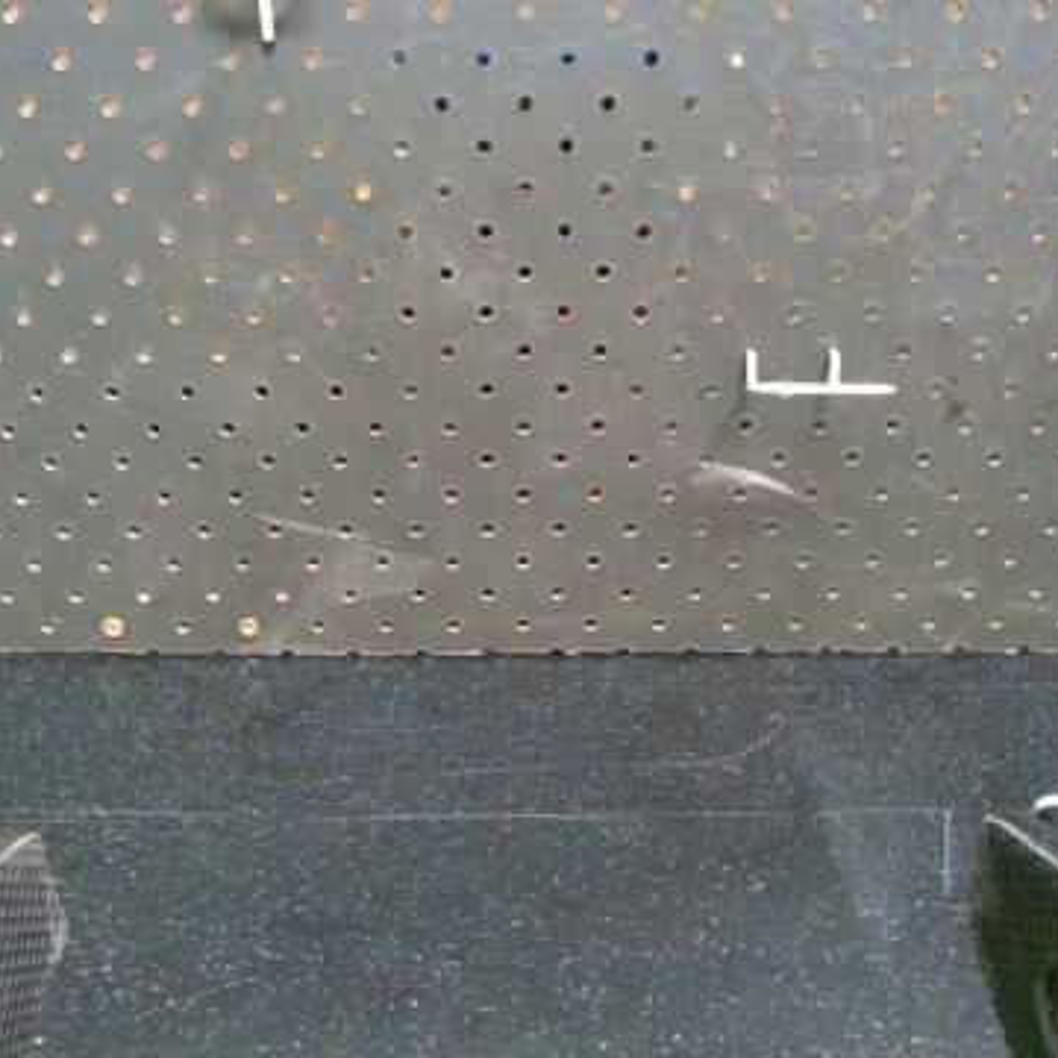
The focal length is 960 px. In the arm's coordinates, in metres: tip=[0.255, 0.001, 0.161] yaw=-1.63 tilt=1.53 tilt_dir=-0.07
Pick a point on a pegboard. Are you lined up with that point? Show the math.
Pegboard: pixel (136, 333)
Going straight down, the gripper lands: below the picture
Error right in the picture ≈ -0.132 m
Error up in the picture ≈ 0.237 m
Picture right, in the arm's axes = (cos(yaw), sin(yaw)) = (cos(-1.63), sin(-1.63)) = (-0.059, -0.998)
Picture up, in the arm's axes = (-sin(yaw), cos(yaw)) = (0.998, -0.059)
Move = error right × picture right + error up × picture up = -0.132 × (-0.059, -0.998) + 0.237 × (0.998, -0.059) = (0.244, 0.118) m
New position = tip + move = (0.255, 0.001) + (0.244, 0.118) = (0.499, 0.119) m
Distance to move = √(0.244² + 0.118²) = 0.271 m
Lined up (within 0.02 m)? 0.271 ≥ 0.02, so no
